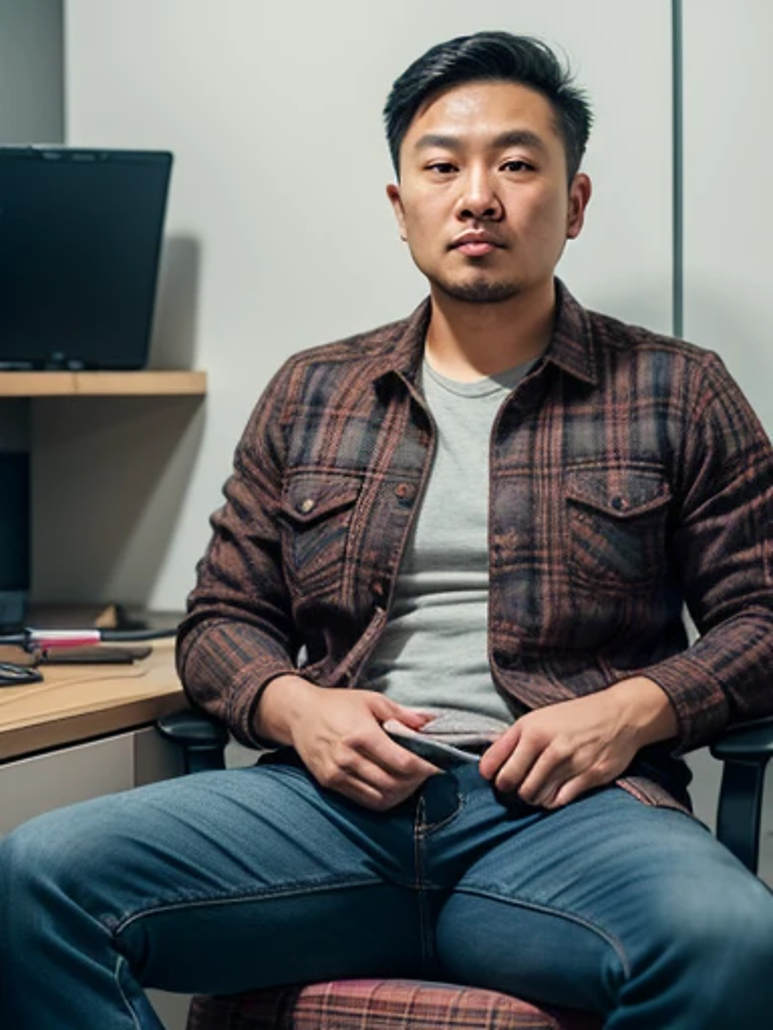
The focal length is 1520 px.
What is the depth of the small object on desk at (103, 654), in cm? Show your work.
Endpoints: (40, 656), (150, 653)
True span: about 13.1 cm
Apparent span = sqrt((150 - 40)^2 + (656 - 653)^2) = 110 px
Depth = focal length * true span / apparent span = 1520 * 13.1 / 110 = 181.0 cm
